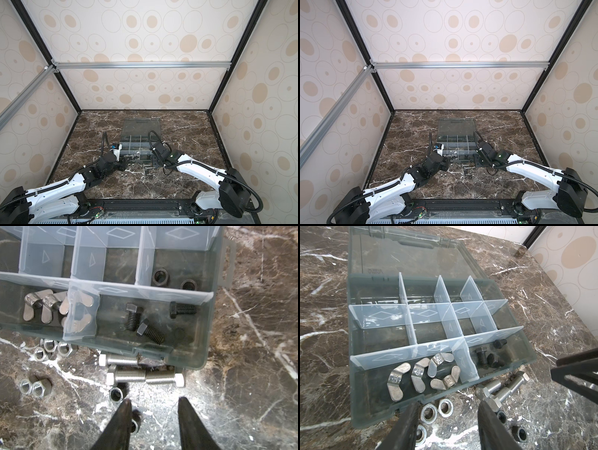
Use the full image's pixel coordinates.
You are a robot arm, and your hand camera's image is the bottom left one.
> What forward distance along the gripper's pointing direction separates the fingertips from the silver bolts at (127, 375)? No need to be exact.
3 inches ahead.
> is the silver bolts at (127, 375) more right than the gripper fingers
(Y/N)
N
